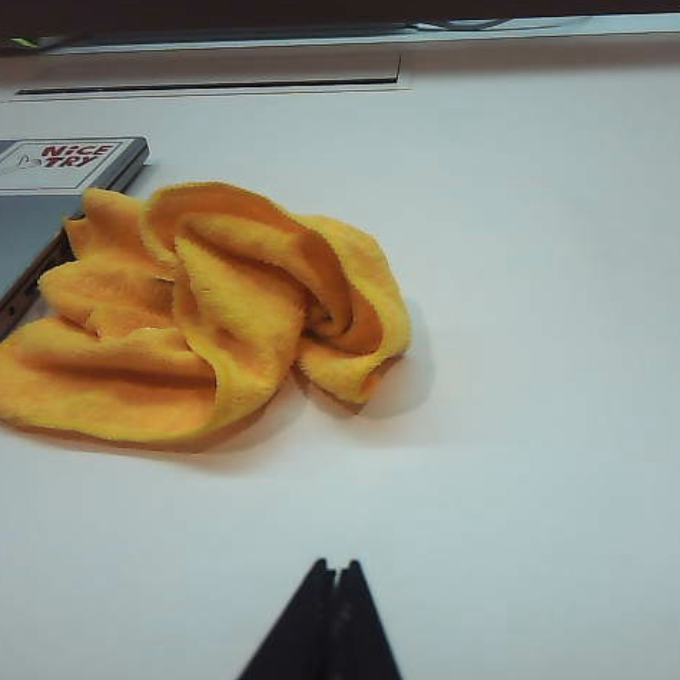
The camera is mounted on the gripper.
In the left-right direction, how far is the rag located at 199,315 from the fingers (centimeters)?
8.4 cm to the left

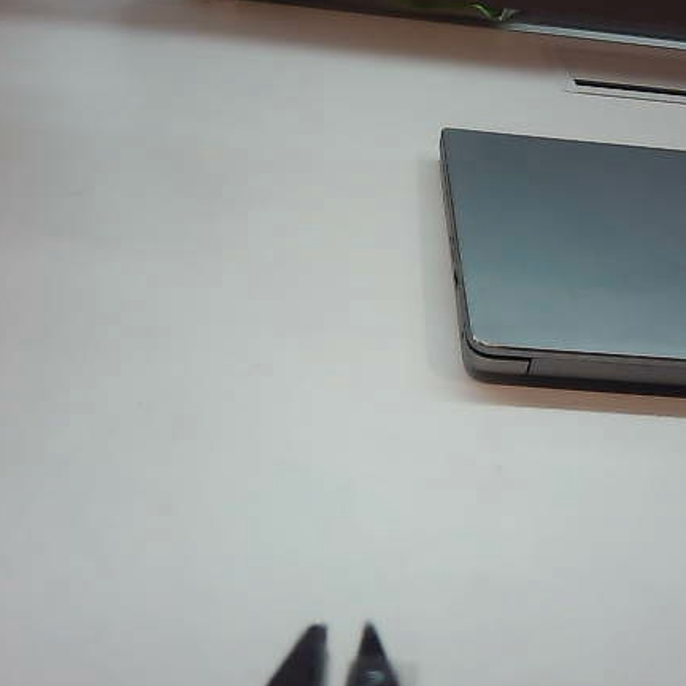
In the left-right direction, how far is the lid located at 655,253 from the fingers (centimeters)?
13.2 cm to the right

